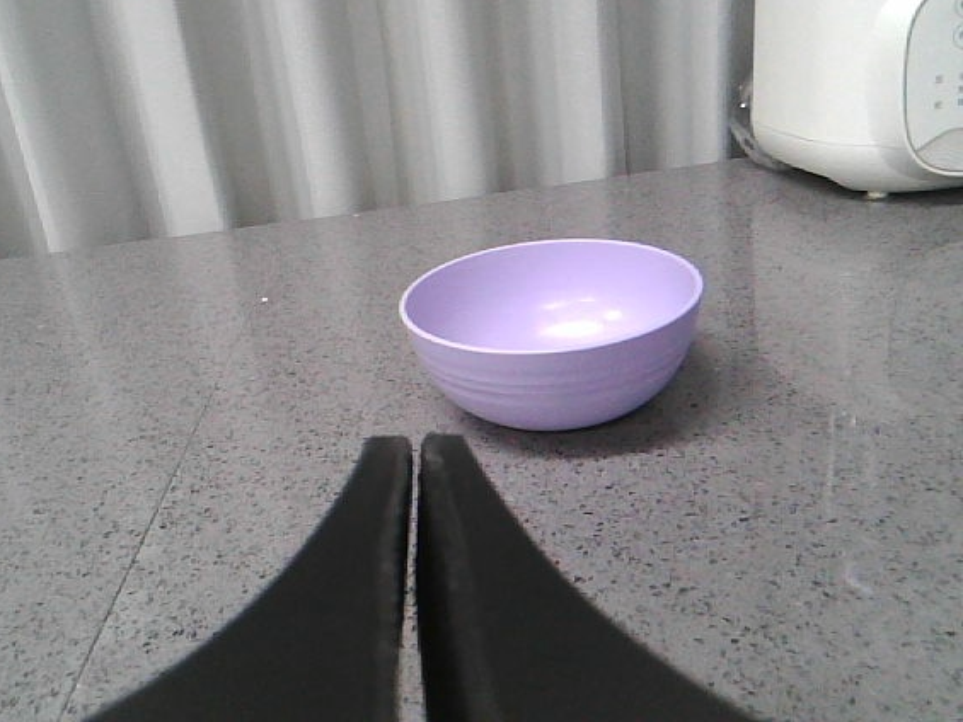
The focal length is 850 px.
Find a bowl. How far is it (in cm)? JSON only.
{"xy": [551, 334], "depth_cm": 43.9}
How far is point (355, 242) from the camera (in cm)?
71.1
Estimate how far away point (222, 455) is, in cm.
40.6
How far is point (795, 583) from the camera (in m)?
0.279
